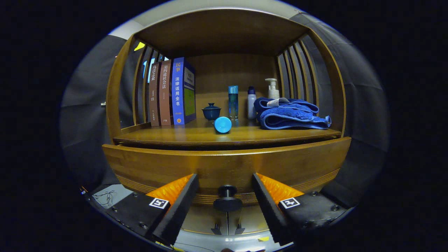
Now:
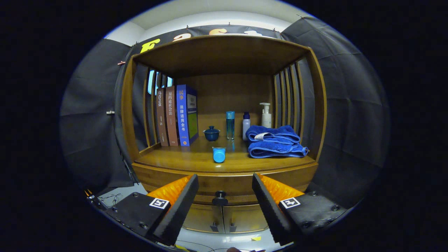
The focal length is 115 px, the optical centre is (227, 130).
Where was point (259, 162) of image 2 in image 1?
[278, 132]
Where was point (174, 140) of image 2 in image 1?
[166, 119]
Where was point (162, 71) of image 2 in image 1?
[160, 50]
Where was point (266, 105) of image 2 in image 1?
[273, 80]
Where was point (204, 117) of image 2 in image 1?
[202, 97]
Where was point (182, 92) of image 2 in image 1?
[179, 64]
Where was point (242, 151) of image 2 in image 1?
[250, 126]
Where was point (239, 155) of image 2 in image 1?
[247, 128]
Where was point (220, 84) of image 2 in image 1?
[220, 63]
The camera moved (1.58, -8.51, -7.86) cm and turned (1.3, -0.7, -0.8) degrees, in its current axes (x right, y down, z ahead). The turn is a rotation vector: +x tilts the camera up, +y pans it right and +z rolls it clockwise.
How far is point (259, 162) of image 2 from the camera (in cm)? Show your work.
Same point in image 1: (278, 132)
Lens distortion: too large to triangulate
Depth ≈ 28.5 cm
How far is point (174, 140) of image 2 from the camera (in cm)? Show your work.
Same point in image 1: (166, 119)
Lens distortion: too large to triangulate
Depth ≈ 42.7 cm
